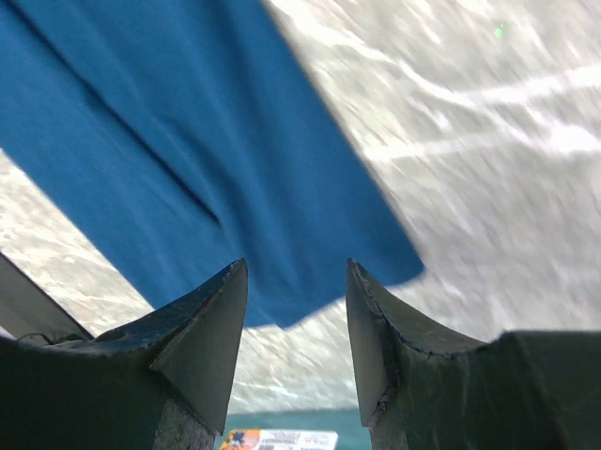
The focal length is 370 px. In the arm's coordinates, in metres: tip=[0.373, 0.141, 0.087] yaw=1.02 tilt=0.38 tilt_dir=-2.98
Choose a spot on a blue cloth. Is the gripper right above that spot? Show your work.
Blue cloth: at (167, 121)
Where the gripper would land: (331, 188)
Offset right in the picture ≈ -0.095 m
Offset up in the picture ≈ 0.029 m
Picture right, in the arm's axes = (cos(yaw), sin(yaw)) = (cos(1.02), sin(1.02)) = (0.523, 0.852)
Picture up, in the arm's axes = (-sin(yaw), cos(yaw)) = (-0.852, 0.523)
Move = offset right · picture right + offset up · picture up = -0.095 · (0.523, 0.852) + 0.029 · (-0.852, 0.523) = (-0.074, -0.066) m
New position = tip + move = (0.373, 0.141) + (-0.074, -0.066) = (0.299, 0.075) m
Distance to move = √((-0.074)² + (-0.066)²) = 0.099 m
Lined up (within 0.02 m)? 0.099 ≥ 0.02, so no
